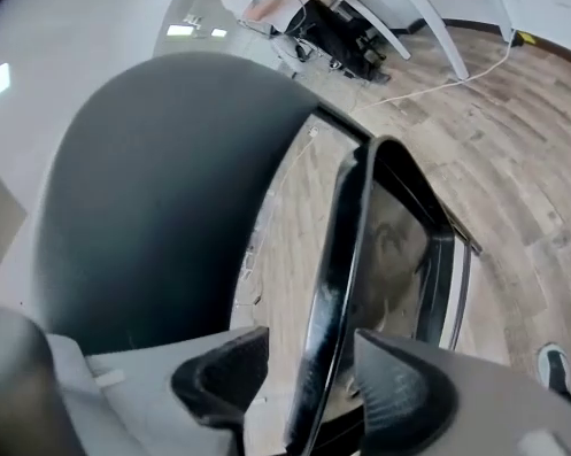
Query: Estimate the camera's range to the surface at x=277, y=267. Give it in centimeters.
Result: 206.6 centimeters.
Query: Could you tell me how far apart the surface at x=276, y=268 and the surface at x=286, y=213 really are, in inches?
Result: 28.3 inches.
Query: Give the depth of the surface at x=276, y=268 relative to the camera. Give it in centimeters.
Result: 209.1 centimeters.
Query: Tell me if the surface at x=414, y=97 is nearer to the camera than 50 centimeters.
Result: No.
